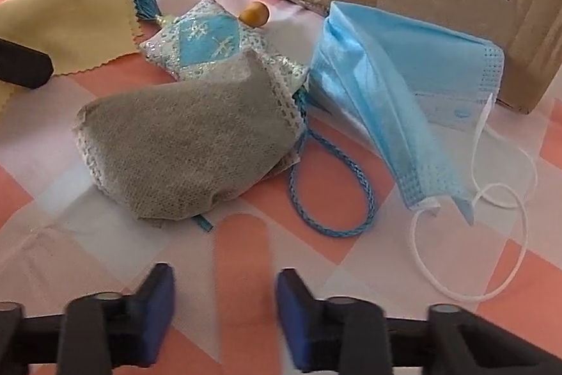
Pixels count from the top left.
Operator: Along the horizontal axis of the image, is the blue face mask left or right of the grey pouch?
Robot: right
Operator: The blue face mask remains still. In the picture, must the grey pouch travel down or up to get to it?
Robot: up
